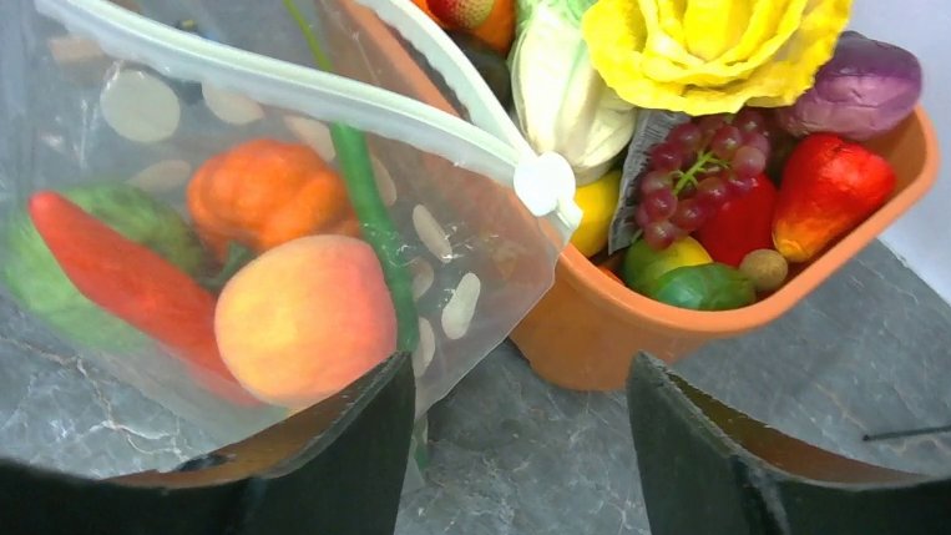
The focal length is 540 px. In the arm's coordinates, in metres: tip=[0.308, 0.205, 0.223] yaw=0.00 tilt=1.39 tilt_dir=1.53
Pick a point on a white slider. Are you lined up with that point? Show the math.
White slider: pixel (544, 183)
Going straight down, the gripper lands at: (450, 490)
Gap right in the picture ≈ 0.000 m
Gap up in the picture ≈ 0.039 m
Picture right, in the arm's axes = (cos(yaw), sin(yaw)) = (cos(0.00), sin(0.00)) = (1.000, 0.000)
Picture up, in the arm's axes = (-sin(yaw), cos(yaw)) = (0.000, 1.000)
Move = gap right × picture right + gap up × picture up = 0.000 × (1.000, 0.000) + 0.039 × (0.000, 1.000) = (0.000, 0.039) m
Goal = tip + move = (0.308, 0.205) + (0.000, 0.039) = (0.308, 0.244) m
Length of the move = √(0.000² + 0.039²) = 0.039 m
Lined up (within 0.02 m)? 0.039 ≥ 0.02, so no
